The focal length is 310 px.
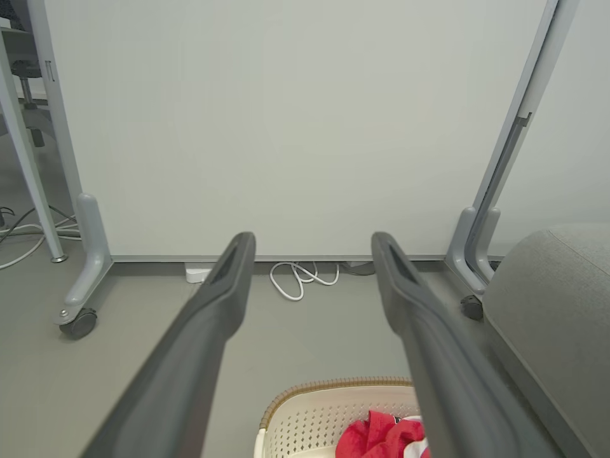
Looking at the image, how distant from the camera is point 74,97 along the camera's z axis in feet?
1.946

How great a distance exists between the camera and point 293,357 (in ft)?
2.156

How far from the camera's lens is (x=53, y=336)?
2.156 ft

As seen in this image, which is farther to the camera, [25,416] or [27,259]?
[27,259]

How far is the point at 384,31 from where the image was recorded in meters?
0.584

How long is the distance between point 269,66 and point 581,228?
0.667m

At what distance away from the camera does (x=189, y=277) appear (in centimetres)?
82.6

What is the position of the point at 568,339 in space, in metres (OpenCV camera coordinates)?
(0.408, 0.172, 0.447)

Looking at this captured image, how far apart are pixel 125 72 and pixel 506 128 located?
841 mm

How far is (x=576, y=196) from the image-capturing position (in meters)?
0.830

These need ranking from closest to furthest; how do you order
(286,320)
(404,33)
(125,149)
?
(404,33), (125,149), (286,320)

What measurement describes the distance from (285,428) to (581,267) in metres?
0.515

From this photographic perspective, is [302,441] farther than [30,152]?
No

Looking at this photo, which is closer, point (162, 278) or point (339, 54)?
point (339, 54)

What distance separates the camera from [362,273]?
0.915 metres

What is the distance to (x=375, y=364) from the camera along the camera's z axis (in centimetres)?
65.6

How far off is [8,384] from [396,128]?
907mm

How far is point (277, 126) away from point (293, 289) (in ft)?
1.385

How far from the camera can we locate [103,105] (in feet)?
1.987

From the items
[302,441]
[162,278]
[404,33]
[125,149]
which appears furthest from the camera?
[162,278]

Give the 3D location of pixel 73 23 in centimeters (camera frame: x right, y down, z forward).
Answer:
(-40.6, -35.9, 53.3)

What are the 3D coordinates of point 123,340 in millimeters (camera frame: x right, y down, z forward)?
(-377, 233, 664)

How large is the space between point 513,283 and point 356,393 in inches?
14.71
